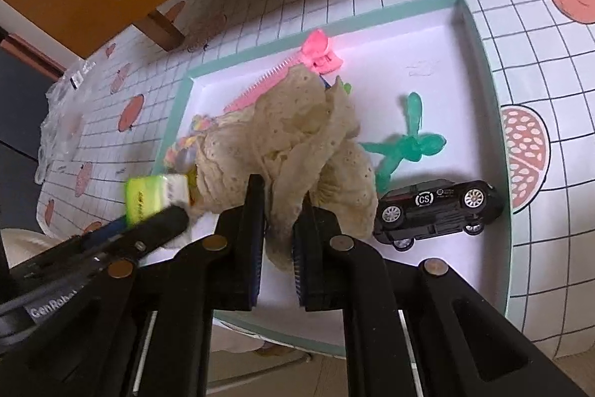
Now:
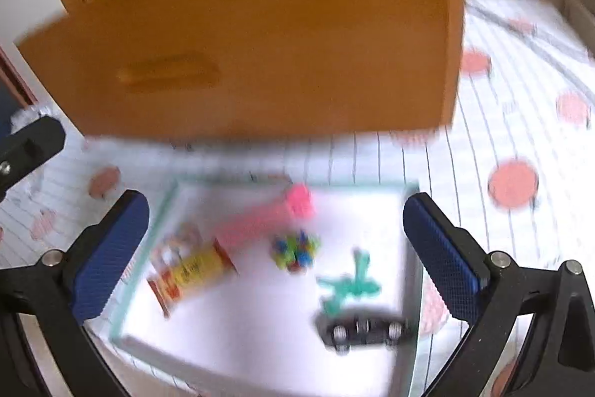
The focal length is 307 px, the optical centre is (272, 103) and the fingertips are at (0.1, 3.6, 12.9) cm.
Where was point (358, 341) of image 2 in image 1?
[423, 226]
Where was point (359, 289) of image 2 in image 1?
[415, 149]
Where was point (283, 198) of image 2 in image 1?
[302, 54]
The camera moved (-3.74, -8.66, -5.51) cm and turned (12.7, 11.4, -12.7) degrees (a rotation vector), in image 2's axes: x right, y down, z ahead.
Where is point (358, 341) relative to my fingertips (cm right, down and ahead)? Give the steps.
Same point in image 1: (423, 226)
Lens distortion: too large to triangulate
Depth ≈ 18.5 cm
Right of the camera ≈ 6.9 cm
Down from the camera ≈ 19.1 cm
From the fingertips = (right, down, depth) - fingertips = (6.9, 19.1, 18.5) - (0.1, 3.6, 12.9) = (6.8, 15.5, 5.6) cm
Between the fingers? no
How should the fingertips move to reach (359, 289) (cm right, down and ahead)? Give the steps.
Same point in image 1: (415, 149)
Lens distortion: too large to triangulate
Depth ≈ 24.1 cm
Right of the camera ≈ 8.1 cm
Down from the camera ≈ 17.4 cm
From the fingertips = (right, down, depth) - fingertips = (8.1, 17.4, 24.1) - (0.1, 3.6, 12.9) = (8.0, 13.8, 11.2) cm
Between the fingers? no
